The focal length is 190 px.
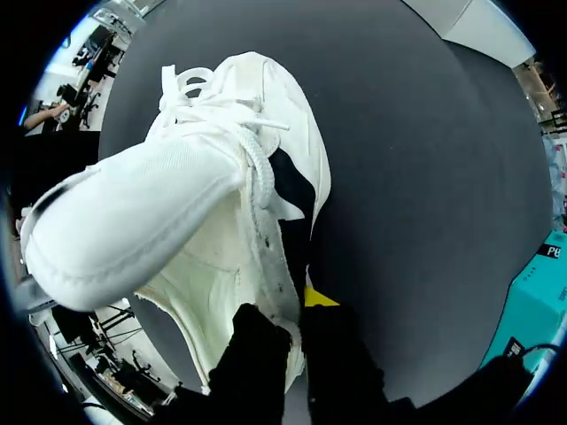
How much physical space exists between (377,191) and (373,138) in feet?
0.16

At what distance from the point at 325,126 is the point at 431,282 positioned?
0.19 m

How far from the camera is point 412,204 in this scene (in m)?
0.15

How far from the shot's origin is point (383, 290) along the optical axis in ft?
0.53

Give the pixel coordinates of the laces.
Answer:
(213, 106)

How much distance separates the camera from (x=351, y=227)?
0.526 ft

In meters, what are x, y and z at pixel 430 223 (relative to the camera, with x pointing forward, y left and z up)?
(0.149, -0.130, -0.005)

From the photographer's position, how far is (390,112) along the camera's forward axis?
0.14 meters

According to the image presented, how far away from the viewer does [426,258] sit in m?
0.15

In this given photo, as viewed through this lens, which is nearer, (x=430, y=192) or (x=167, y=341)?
(x=430, y=192)

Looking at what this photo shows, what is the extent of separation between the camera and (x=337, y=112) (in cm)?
15.1

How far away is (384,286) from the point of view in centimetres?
16.1

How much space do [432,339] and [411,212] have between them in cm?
18.4

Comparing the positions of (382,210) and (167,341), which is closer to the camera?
(382,210)

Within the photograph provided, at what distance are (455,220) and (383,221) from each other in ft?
0.30

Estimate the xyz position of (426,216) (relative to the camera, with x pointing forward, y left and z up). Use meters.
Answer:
(0.149, -0.125, 0.001)

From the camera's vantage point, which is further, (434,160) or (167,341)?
(167,341)

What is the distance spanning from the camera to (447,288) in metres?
0.15

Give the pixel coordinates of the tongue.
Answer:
(133, 222)
